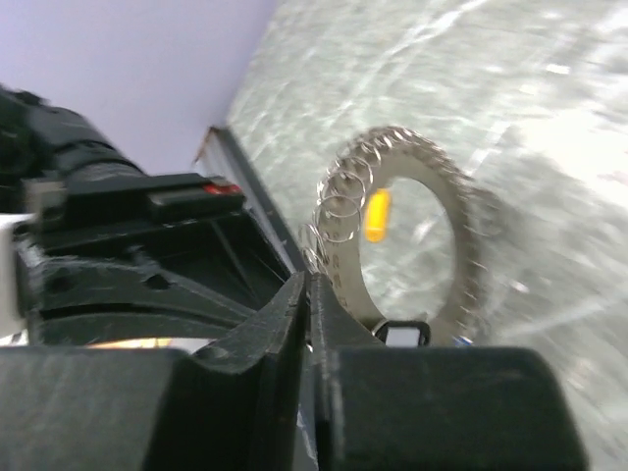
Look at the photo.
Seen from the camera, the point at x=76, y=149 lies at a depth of 20 centimeters.
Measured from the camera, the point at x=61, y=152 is 19 centimeters away.
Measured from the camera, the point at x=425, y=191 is 31 centimeters away.
